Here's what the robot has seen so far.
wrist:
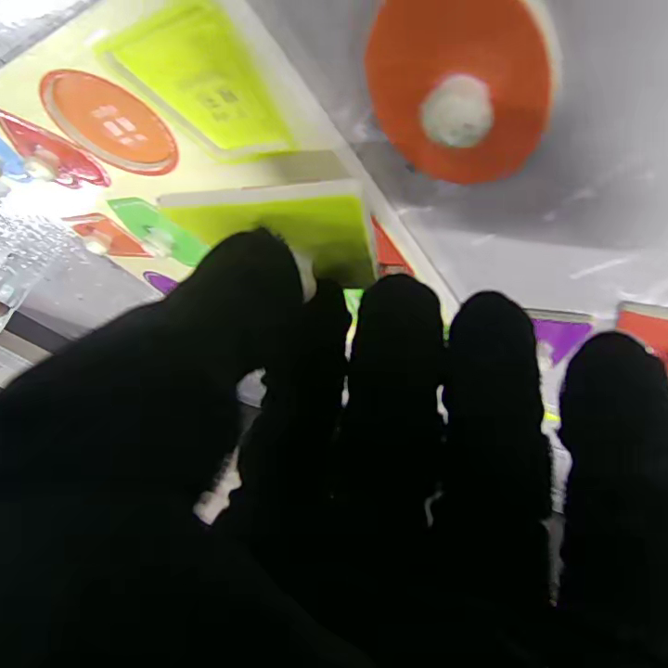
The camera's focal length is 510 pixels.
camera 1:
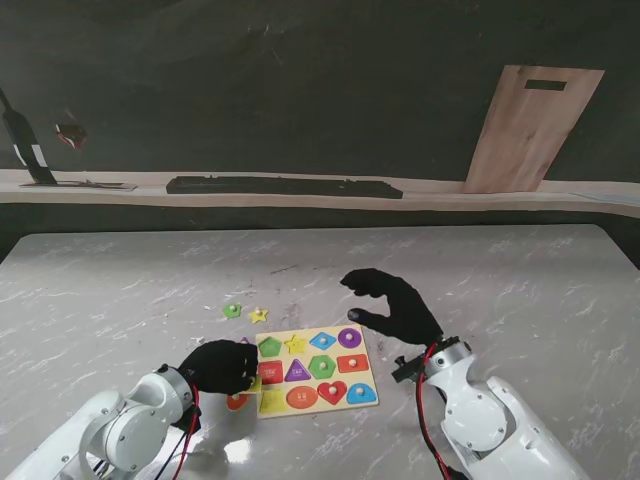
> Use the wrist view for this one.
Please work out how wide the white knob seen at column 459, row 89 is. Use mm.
14 millimeters.
